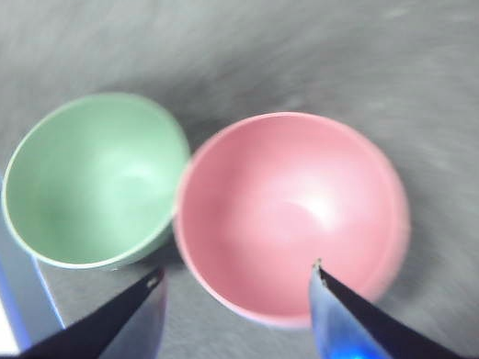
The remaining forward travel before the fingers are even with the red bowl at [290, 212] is 20.3 cm.
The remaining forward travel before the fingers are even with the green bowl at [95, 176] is 25.8 cm.
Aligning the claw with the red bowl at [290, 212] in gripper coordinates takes 4.4 cm to the right and 6.5 cm down.
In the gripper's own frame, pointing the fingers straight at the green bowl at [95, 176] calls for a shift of 13.5 cm to the left and 5.2 cm down.
